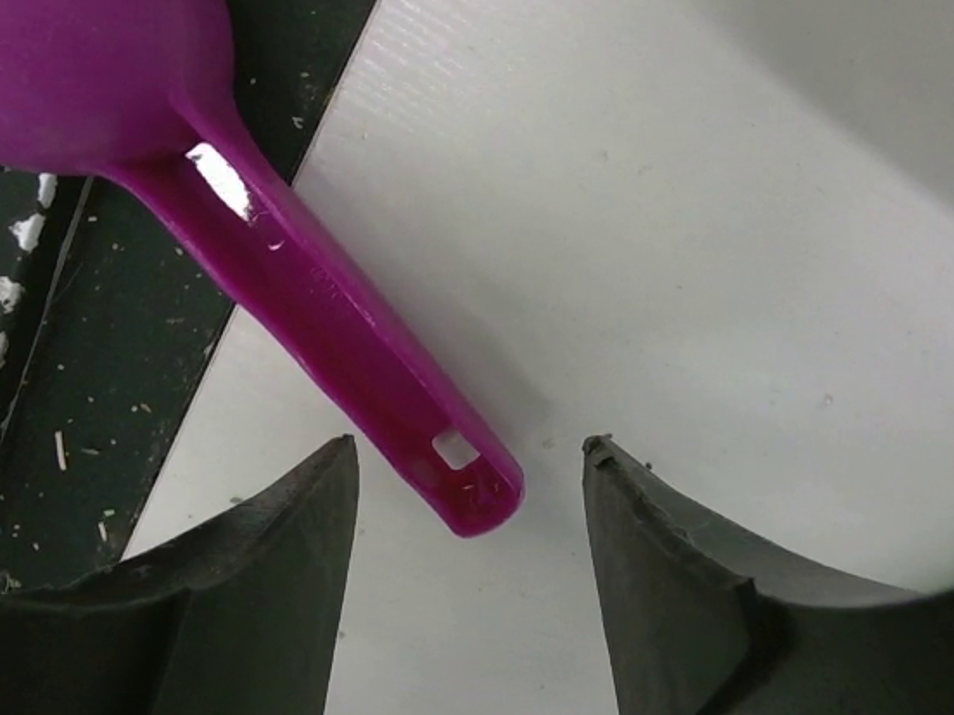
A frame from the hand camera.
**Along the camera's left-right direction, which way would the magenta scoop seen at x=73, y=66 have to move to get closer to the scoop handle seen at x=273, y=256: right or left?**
Right.

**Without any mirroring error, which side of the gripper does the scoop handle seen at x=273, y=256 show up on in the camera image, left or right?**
Left.

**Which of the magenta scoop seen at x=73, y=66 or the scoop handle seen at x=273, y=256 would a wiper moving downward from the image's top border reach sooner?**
The magenta scoop.

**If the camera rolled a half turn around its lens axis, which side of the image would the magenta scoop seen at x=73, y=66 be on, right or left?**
Right.

